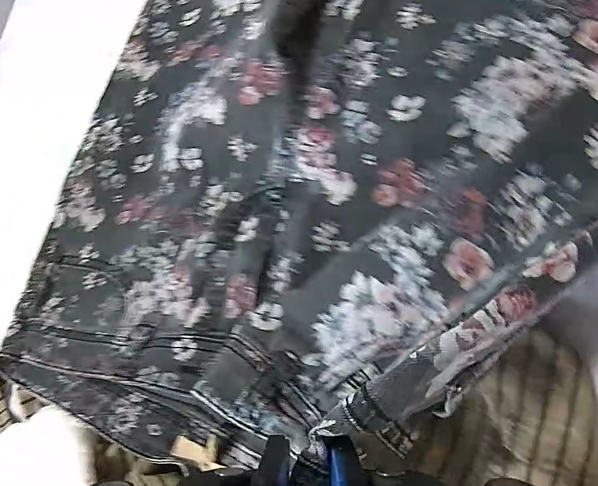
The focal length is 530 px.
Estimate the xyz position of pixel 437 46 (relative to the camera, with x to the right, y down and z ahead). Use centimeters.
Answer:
(7.2, -10.6, 25.9)

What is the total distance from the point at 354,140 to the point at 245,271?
99 mm

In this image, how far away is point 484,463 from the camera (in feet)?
0.619

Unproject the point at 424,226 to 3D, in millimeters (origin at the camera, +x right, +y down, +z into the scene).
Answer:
(57, -8, 237)

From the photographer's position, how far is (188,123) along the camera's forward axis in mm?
356

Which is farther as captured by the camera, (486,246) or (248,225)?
(248,225)

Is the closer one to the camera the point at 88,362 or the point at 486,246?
the point at 486,246

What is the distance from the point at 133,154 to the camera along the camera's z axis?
416mm

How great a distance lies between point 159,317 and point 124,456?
3.65 inches

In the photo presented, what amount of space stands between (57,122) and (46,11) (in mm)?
313

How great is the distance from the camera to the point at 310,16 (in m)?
0.309

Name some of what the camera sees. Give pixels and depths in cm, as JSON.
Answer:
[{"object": "striped tan garment", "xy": [531, 417], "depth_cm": 18.2}]

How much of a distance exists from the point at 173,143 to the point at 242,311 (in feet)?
0.489

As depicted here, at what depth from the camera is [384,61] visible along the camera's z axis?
0.277m

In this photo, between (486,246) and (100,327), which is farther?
(100,327)

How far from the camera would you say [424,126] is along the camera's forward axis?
25.0 cm

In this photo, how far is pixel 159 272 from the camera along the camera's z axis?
0.351 metres

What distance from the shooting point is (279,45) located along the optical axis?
0.304 m
